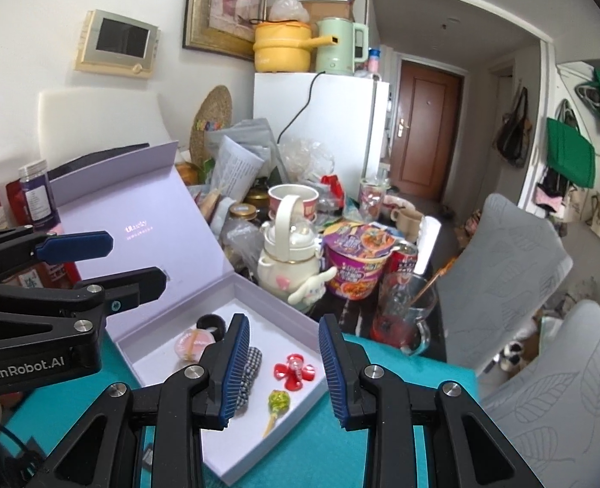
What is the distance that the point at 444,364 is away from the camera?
32.6cm

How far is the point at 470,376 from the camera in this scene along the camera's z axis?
0.300 metres

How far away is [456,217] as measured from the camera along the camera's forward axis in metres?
2.914

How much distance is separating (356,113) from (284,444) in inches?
36.74

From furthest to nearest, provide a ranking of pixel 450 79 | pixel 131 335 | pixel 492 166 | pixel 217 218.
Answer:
pixel 450 79 → pixel 492 166 → pixel 217 218 → pixel 131 335

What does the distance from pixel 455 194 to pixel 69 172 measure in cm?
370.9

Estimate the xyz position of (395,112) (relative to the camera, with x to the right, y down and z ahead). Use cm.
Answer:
(134.2, -181.3, 314.9)

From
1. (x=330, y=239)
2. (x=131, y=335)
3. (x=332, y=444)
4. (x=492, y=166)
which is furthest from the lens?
(x=492, y=166)

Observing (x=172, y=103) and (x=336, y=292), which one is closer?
(x=336, y=292)

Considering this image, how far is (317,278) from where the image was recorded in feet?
1.262

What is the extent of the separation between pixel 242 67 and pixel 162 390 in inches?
44.29

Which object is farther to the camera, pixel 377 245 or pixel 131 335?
pixel 377 245

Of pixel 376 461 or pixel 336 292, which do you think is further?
pixel 336 292

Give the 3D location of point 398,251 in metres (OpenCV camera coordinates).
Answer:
(0.189, 0.014, 0.483)

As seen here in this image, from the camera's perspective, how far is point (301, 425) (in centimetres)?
26.2

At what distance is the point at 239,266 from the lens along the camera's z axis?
0.441 metres

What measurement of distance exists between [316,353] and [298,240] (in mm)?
162

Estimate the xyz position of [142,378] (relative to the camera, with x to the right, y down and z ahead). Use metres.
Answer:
(-0.212, 0.183, 0.278)

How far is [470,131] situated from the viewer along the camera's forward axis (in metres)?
2.576

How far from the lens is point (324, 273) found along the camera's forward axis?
0.396 meters

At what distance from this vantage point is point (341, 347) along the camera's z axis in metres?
0.091

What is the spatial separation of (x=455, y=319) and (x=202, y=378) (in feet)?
2.482

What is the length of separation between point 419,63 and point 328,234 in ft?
11.629
